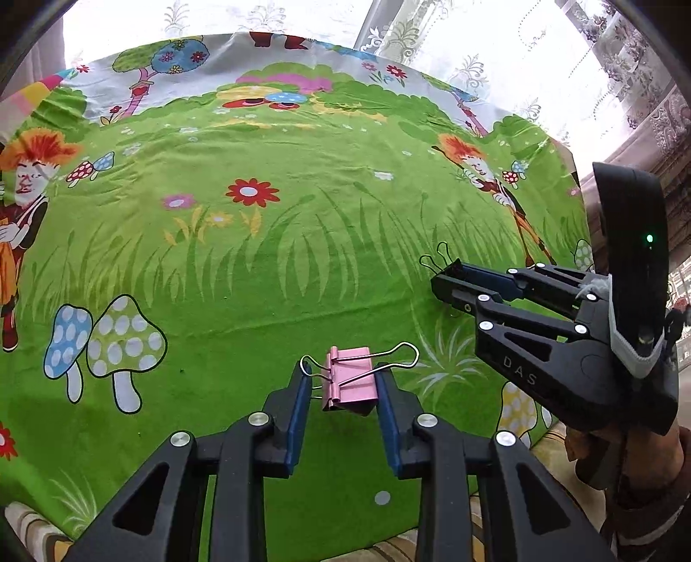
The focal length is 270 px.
Judging from the image, how far is point (451, 87) from the pink clip at (348, 381), in millimeters?
about 643 millimetres
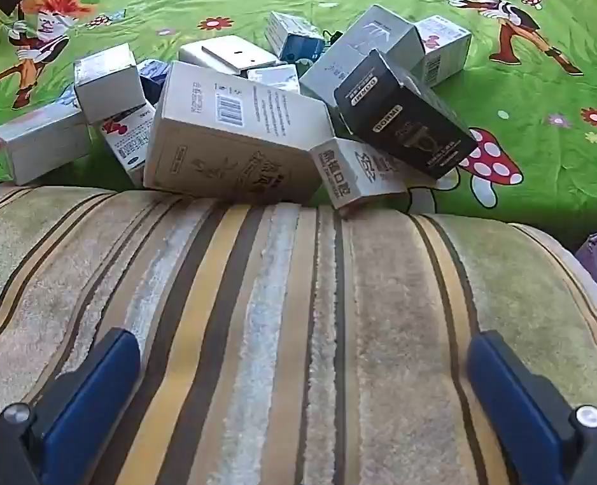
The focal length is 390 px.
Judging from the image, how far is point (175, 144) from the grey cube box at (106, 83), in millimeters?
about 98 millimetres
